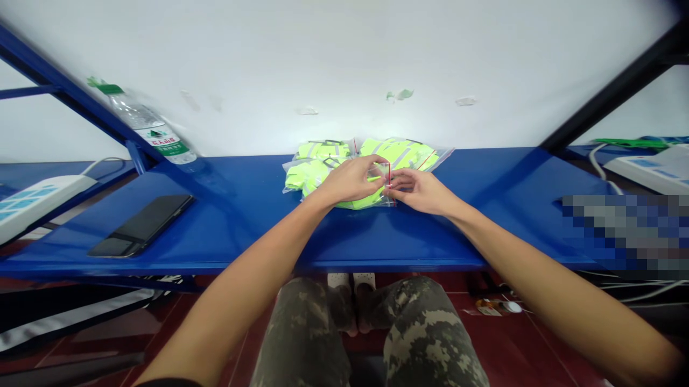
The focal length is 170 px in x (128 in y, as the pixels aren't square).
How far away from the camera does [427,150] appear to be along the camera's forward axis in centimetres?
36.8

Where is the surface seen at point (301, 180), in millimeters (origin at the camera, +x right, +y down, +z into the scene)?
(-86, -37, 338)

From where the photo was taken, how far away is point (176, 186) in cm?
57.6

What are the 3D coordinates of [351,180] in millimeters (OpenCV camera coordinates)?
(10, -25, 233)

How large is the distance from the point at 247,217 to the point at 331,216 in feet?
1.305

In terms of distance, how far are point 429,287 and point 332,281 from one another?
21.94 inches

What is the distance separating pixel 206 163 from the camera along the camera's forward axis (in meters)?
0.543

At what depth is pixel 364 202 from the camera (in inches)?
11.98

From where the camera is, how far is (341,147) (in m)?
0.442

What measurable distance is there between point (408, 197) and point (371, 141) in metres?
0.249

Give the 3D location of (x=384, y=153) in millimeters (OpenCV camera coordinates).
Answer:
(89, -120, 378)

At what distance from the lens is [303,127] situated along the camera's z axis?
439 millimetres

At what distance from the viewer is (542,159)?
50.8 centimetres

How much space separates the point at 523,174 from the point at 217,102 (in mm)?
900

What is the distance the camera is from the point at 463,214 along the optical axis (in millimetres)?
223

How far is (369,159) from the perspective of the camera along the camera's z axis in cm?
25.3

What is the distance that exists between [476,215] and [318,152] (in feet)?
1.195
